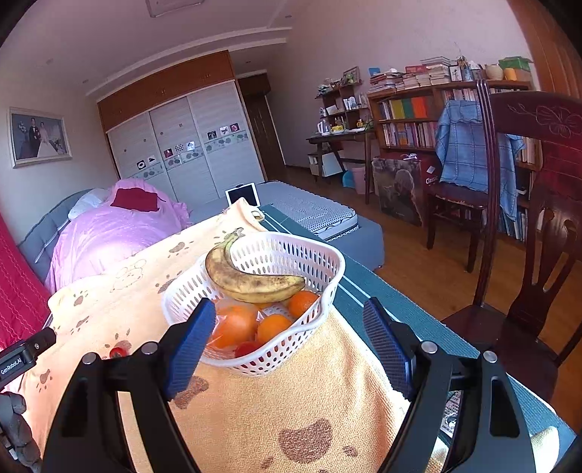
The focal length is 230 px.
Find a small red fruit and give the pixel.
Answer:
(248,348)

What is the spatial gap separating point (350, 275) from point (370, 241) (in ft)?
3.472

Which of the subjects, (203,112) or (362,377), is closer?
(362,377)

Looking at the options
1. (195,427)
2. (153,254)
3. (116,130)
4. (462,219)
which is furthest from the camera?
(116,130)

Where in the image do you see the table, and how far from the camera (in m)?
[384,295], 0.254 m

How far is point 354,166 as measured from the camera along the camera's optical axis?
9.850 ft

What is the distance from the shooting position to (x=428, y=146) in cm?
162.2

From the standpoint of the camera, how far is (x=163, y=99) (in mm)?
2876

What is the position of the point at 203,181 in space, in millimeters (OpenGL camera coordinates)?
(-1439, 908, -3576)

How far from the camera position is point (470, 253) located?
102.9 cm

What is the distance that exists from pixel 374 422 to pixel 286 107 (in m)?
4.976

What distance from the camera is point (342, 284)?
0.957 feet

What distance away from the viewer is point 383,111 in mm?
1948

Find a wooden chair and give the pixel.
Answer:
(534,219)

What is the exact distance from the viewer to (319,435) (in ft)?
0.422

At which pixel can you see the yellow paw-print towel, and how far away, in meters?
(289, 408), 0.156 meters

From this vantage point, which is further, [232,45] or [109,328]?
[232,45]

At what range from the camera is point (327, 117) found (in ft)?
9.479

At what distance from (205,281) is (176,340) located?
20.4 cm

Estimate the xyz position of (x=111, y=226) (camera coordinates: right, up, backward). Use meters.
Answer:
(-1.013, 0.061, -1.023)

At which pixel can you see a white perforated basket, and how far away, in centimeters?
(324, 308), 16.1 centimeters

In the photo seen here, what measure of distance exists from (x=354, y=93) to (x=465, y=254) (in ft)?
7.337

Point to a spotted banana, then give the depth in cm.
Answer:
(251, 283), 23.1 cm
